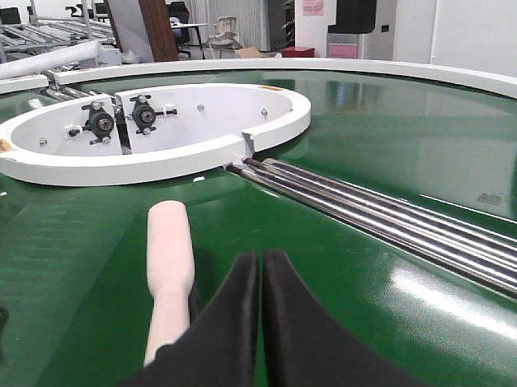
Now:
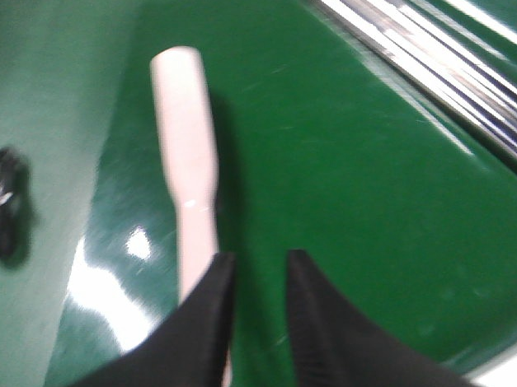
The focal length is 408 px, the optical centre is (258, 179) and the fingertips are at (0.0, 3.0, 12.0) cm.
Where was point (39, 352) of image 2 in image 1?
out of view
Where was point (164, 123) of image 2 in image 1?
[149, 245]
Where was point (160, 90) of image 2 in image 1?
[148, 228]
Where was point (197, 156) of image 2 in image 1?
[176, 259]
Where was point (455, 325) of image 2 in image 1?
out of view
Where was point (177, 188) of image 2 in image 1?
[155, 281]
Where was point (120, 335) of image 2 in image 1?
out of view
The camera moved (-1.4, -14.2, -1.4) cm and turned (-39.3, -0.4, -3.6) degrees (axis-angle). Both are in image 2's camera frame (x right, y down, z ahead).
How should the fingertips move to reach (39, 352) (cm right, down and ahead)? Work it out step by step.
Match in image 1: out of view, so can't triangulate
Depth by eye: about 30.0 cm
Right of the camera: about -16.0 cm
Down from the camera: about 12.6 cm
From the fingertips = (right, down, depth) - fingertips = (-16.0, 12.6, 30.0) - (0.0, 3.0, 12.0) = (-16.0, 9.6, 18.0) cm
Between the fingers? no
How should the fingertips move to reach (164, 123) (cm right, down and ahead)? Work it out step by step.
Match in image 1: (149, 245)
Lens distortion: small
Without the rotation = (149, 245) rotated by (39.3, 0.4, 3.6) degrees = (142, -66)
Parallax in y = -66 - 123 = -189 px
Pixels from centre = -66 - 179 = -245 px
Depth = (focal length * move down - pixels from centre * move ahead) / parallax = (408 * (-14.2) - (-245) * (-1.4)) / (-189) = (-5793.6 - 343) / (-189) = -6136.6 / (-189) = 32.5 cm
Right of the camera = (x - centre x) * depth / focal length = (164 - 258) * 32.5 / 408 = -7.5 cm
Down from the camera = (y - centre y) * depth / focal length = (123 - 179) * 32.5 / 408 = -4.5 cm
From the fingertips = (right, down, depth) - fingertips = (-7.5, -4.5, 32.5) - (0.0, 3.0, 12.0) = (-7.5, -7.5, 20.5) cm
Between the fingers? no
